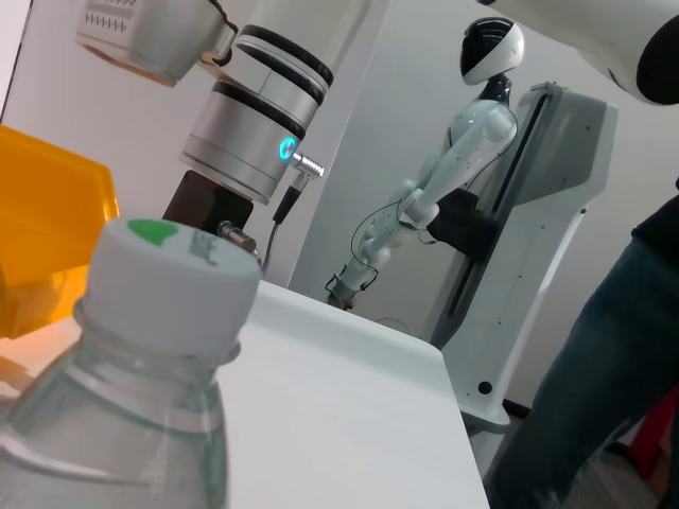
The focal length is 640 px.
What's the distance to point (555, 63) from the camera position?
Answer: 253.2 cm.
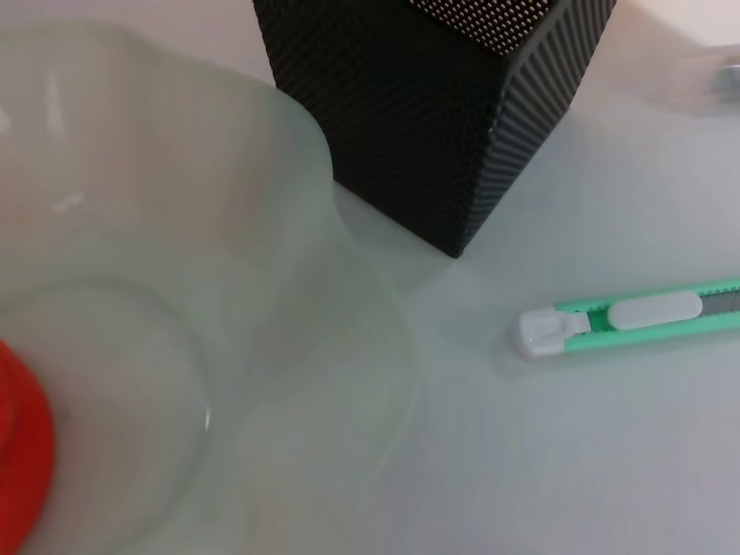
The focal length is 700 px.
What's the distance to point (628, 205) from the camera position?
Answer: 24.4 cm.
